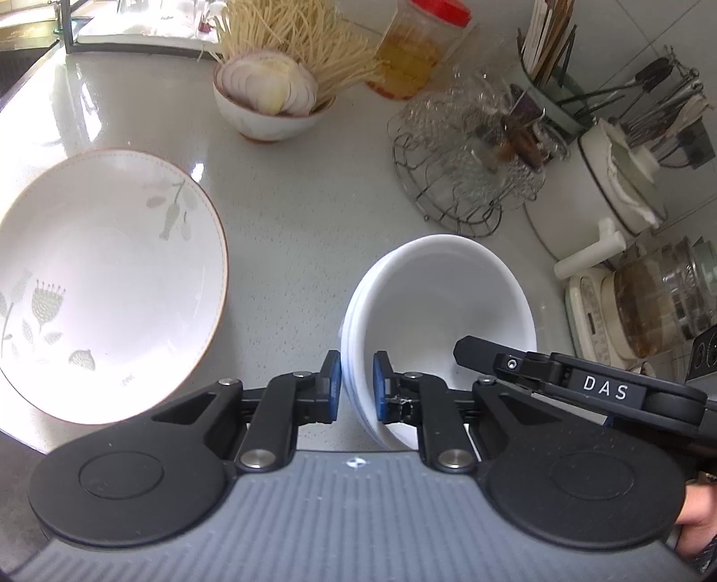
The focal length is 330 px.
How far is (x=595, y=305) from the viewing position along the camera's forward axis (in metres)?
0.406

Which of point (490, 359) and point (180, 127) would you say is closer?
point (490, 359)

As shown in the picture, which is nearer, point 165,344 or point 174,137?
point 165,344

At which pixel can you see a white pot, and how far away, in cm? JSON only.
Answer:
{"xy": [618, 188], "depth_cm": 31.7}

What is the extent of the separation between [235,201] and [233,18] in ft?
0.587

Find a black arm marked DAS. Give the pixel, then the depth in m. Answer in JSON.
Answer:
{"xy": [582, 381], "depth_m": 0.123}

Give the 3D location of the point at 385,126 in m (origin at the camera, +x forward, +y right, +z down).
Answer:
(0.396, 0.034, -0.197)

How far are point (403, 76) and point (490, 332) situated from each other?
0.380m

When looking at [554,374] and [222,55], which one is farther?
[222,55]

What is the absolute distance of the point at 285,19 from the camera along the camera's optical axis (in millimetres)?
232

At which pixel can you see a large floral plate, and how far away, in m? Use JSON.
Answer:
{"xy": [103, 286], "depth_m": 0.196}

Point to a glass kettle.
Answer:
(659, 299)

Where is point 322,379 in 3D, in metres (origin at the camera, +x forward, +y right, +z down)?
(0.108, -0.012, 0.032)

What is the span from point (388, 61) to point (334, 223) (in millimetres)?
267

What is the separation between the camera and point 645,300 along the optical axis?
13.66 inches

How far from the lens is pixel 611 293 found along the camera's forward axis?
15.85 inches

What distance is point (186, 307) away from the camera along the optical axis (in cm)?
20.5

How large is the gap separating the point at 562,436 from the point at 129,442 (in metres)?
0.096

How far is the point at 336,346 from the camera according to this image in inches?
10.45

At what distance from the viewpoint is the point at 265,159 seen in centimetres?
30.4

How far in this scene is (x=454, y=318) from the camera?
20.0 cm
